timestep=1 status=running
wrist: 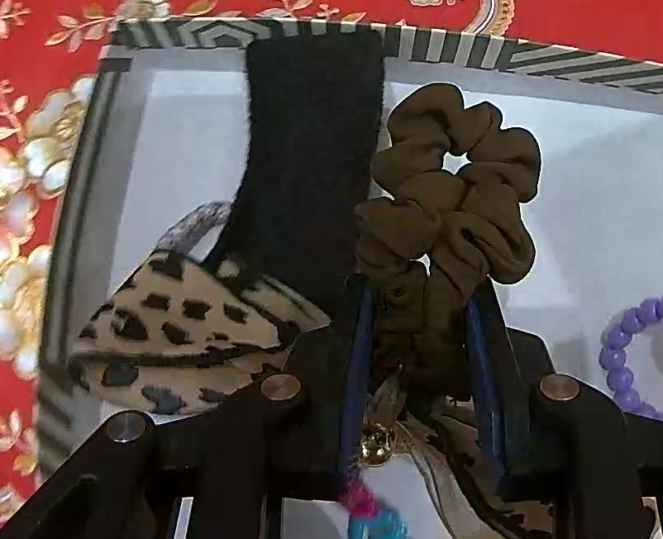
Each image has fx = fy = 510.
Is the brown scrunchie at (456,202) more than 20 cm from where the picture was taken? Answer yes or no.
no

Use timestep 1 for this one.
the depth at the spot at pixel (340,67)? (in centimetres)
roughly 15.6 cm

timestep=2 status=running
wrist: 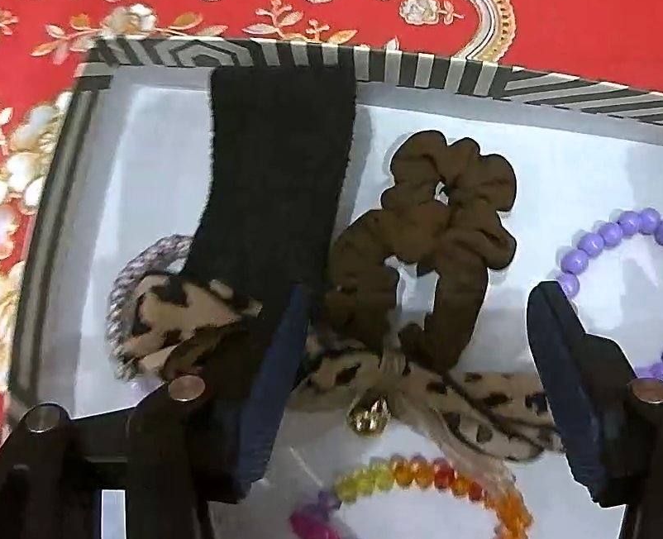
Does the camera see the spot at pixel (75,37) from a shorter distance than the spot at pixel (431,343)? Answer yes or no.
no

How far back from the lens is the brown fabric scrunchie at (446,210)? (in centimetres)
roughly 15.0 cm

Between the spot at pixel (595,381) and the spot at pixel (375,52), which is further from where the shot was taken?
the spot at pixel (375,52)

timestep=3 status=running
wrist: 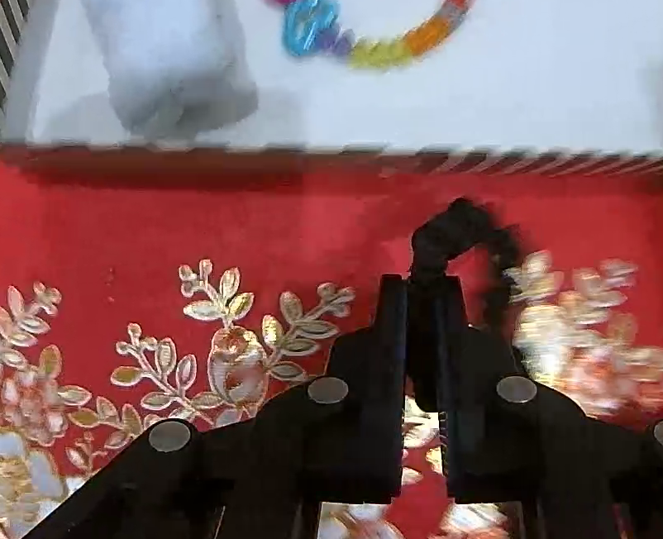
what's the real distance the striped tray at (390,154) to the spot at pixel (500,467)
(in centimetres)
roughly 8.6 cm

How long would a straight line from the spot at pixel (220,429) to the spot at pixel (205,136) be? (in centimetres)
roughly 11.0 cm

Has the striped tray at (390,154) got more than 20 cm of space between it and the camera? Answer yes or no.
no

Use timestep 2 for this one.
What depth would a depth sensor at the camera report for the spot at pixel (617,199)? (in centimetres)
roughly 16.8 cm

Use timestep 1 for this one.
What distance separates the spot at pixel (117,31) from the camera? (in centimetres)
roughly 16.3 cm

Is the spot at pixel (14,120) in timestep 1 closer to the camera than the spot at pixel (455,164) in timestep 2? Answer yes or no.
no

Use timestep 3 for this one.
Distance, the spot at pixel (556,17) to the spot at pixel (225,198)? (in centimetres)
roughly 14.4 cm

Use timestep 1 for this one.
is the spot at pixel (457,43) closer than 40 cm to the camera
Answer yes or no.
yes

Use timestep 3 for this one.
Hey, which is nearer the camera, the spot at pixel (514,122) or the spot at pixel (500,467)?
the spot at pixel (500,467)

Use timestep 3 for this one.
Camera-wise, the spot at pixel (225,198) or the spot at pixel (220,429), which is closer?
the spot at pixel (220,429)

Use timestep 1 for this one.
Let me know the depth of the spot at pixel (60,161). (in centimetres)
roughly 19.5 cm

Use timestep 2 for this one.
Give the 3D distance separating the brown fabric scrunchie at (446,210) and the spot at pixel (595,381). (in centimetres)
roughly 8.1 cm

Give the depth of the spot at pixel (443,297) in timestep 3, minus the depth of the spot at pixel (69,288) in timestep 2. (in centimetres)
-5.9 cm

